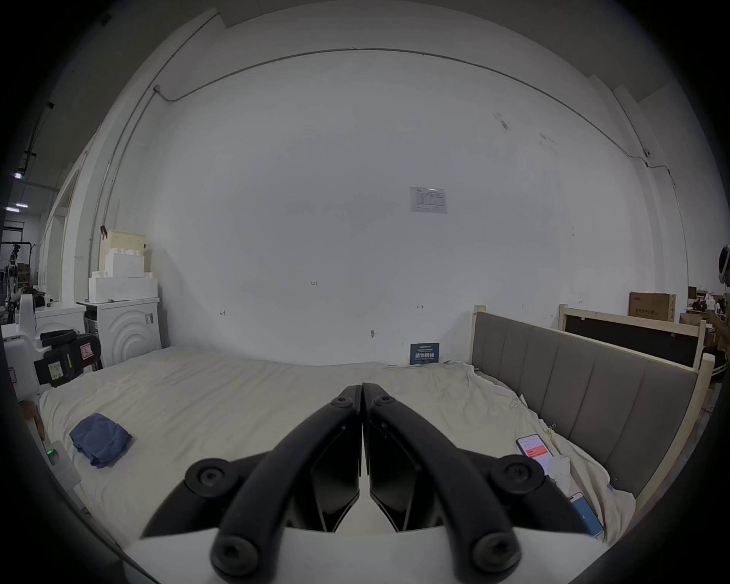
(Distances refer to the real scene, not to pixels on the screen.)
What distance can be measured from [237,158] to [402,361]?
5.856ft

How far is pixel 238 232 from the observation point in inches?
47.43

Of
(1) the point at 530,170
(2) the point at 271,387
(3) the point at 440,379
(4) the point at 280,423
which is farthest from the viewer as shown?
(1) the point at 530,170

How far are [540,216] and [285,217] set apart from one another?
1771 mm

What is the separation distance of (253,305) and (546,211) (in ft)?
7.127

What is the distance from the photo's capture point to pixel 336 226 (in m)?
1.197

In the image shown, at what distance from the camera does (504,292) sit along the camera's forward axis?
3.926 ft

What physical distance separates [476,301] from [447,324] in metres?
0.237

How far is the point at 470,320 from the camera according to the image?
1.204 m

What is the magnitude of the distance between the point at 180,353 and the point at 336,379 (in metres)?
1.050

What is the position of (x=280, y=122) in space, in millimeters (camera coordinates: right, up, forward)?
(-617, 1235, 1171)

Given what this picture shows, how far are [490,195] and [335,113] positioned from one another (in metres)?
1.207

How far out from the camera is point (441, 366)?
109.9 cm

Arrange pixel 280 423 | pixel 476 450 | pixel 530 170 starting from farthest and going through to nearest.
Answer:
pixel 530 170, pixel 280 423, pixel 476 450

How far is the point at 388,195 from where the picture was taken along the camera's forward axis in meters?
1.188

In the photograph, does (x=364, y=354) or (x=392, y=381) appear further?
(x=364, y=354)

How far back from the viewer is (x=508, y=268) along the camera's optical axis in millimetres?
1192

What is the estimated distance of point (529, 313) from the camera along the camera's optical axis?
47.20 inches

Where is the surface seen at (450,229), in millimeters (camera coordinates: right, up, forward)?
(508, 377, 1190)

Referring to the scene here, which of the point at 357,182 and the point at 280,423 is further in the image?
the point at 357,182

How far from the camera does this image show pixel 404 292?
120.5 cm

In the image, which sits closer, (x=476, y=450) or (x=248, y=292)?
(x=476, y=450)

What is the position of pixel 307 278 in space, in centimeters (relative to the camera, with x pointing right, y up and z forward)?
(-33.1, 8.4, 120.9)
